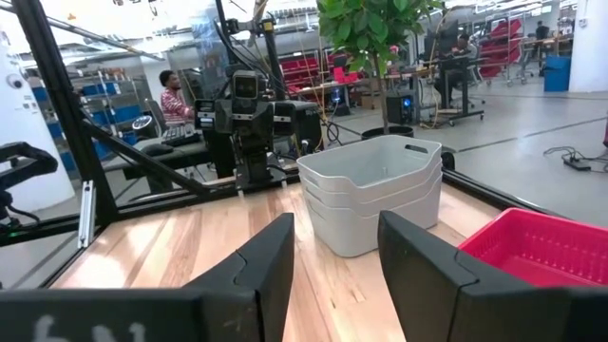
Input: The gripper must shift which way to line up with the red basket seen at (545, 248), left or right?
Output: right
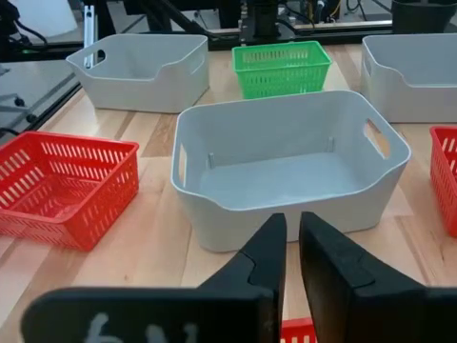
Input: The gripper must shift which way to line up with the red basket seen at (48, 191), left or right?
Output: left
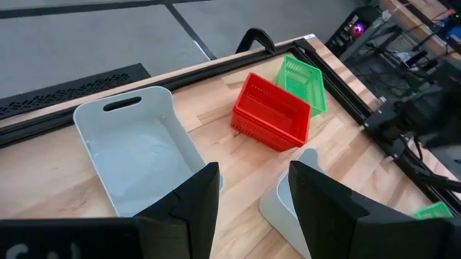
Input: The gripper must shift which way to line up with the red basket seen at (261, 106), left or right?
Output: right
